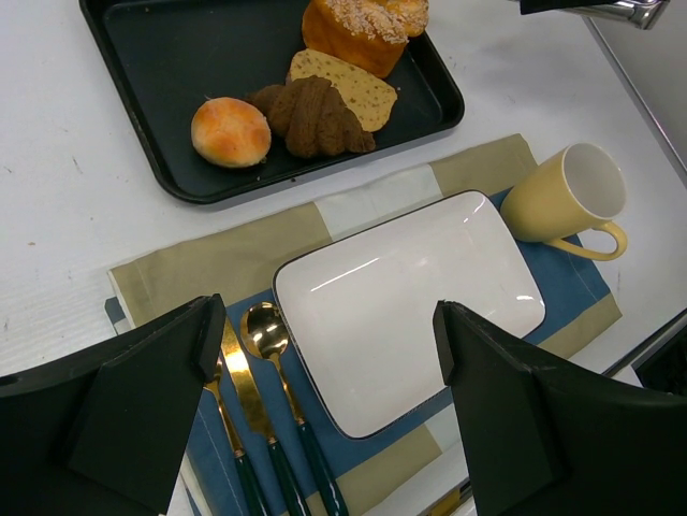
Checking: how far is the bread at pixel (230, 131) from my camera right now? Reply in plain English.
Somewhere near 0.354 metres.
To grasp the bread at pixel (230, 131), what opening width is needed? Reply in plain English.
About 0.066 metres, judging by the image.
how far away is the white plate from the camera in this shot
Reply in plain English.
0.367 metres or so.
